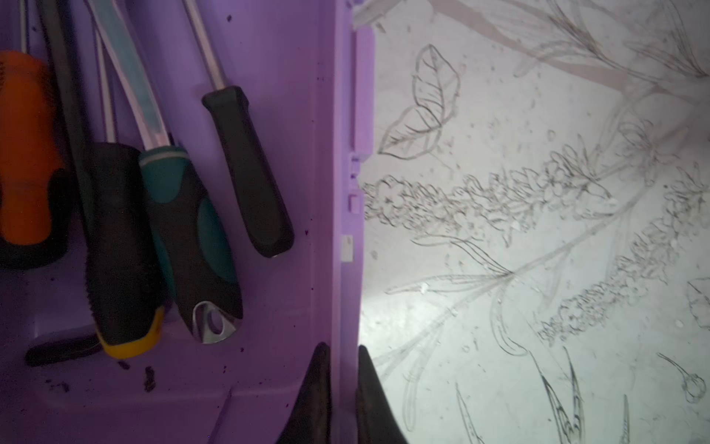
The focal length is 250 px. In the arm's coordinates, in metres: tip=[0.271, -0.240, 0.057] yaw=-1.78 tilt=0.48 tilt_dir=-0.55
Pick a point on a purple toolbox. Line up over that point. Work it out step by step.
Purple toolbox: at (255, 378)
Where the gripper would land: (343, 358)
Error right in the image ≈ -0.041 m
Error up in the image ≈ -0.034 m
Image right, in the arm's axes = (cos(yaw), sin(yaw)) = (cos(-1.78), sin(-1.78)) = (-0.208, -0.978)
Image up, in the arm's axes = (-sin(yaw), cos(yaw)) = (0.978, -0.208)
Move = error right × image right + error up × image up = -0.041 × (-0.208, -0.978) + (-0.034) × (0.978, -0.208) = (-0.025, 0.047) m
Goal = tip + move = (0.271, -0.240) + (-0.025, 0.047) = (0.246, -0.193) m
Distance to move = √((-0.025)² + 0.047²) = 0.053 m
Lined up before the move (within 0.02 m)? 0.053 ≥ 0.02, so no
